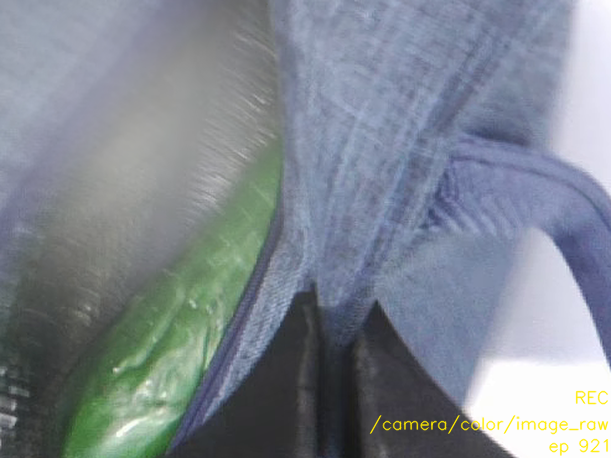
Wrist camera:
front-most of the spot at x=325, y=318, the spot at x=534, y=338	spot at x=325, y=318
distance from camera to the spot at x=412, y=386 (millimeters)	85
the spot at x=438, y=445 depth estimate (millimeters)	70
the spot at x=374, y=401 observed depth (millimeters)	81
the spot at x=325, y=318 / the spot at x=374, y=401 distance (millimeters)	26
